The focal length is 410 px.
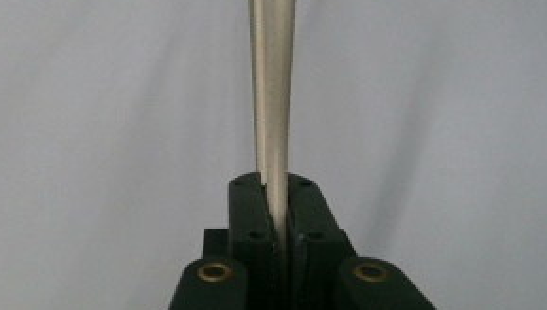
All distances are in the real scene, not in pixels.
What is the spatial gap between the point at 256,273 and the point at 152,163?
136 millimetres

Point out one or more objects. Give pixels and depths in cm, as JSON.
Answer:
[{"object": "cream bar", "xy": [273, 99], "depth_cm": 8.9}]

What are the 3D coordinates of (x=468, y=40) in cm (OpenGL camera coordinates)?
(8.7, 5.1, -19.9)

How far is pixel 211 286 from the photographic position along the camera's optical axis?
0.224 ft

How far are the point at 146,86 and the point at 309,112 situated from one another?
0.093 meters

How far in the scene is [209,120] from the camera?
0.208 metres

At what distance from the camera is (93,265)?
7.21 inches

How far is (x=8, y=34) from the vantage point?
0.270m

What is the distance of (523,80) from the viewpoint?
18.5 cm

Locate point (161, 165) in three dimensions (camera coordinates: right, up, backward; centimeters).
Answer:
(-5.6, -0.5, -20.1)

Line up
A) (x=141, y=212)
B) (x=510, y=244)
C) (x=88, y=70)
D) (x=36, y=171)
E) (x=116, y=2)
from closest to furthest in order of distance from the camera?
(x=510, y=244) < (x=141, y=212) < (x=36, y=171) < (x=88, y=70) < (x=116, y=2)

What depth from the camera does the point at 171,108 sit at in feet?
0.705

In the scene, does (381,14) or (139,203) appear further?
(381,14)

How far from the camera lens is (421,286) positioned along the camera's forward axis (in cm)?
15.6

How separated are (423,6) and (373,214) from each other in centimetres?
10.8

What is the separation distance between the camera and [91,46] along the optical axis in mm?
248

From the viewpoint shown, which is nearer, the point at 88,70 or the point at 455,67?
the point at 455,67

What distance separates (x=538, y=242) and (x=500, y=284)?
21 millimetres
